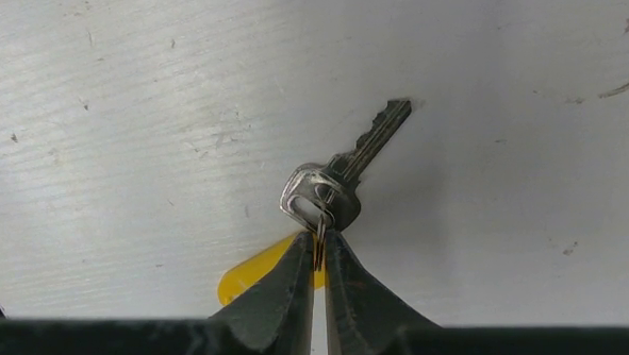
Can you tell how far the point at x=183, y=10 is from the camera?
A) 588mm B) 133mm C) 280mm D) 63mm

B

What's the camera's distance to the point at x=529, y=14?
A) 61mm B) 125mm C) 256mm D) 30mm

B

What's the z-distance of the point at x=160, y=70 from the camera?
A) 95mm B) 140mm C) 64mm D) 44mm

B

Tell me how far into the scene the point at x=247, y=309 sits, measured from the camera.
A) 58mm B) 83mm C) 121mm D) 175mm

B

In this picture, how far from the camera is the point at x=596, y=132?
A) 135mm B) 249mm

A

How far off is the point at x=160, y=70 from the point at x=144, y=314?
A) 50mm B) 179mm C) 339mm D) 94mm

D

Depth to the point at x=144, y=314, please.
A) 291mm B) 794mm C) 481mm D) 176mm

D

